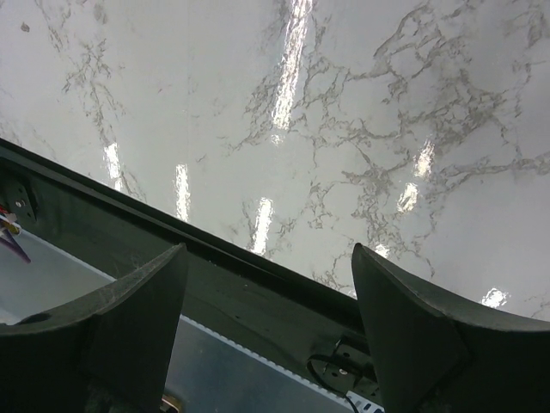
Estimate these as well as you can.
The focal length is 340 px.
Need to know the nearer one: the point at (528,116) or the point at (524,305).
Between the point at (528,116) and the point at (524,305), the one that comes first in depth is the point at (528,116).

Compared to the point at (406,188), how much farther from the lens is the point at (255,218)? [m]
The depth gap between the point at (406,188) and the farther point at (255,218) is 0.070 m.

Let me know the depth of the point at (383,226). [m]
The z-distance from the camera to the point at (383,226) is 0.243 m.

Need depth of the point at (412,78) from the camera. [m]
The scene depth at the point at (412,78) is 0.186 m.

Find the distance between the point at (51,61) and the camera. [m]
The point at (51,61) appears at a camera distance of 0.295 m.

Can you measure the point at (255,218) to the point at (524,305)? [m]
The estimated distance from the point at (524,305) to the point at (255,218) is 0.206 m.

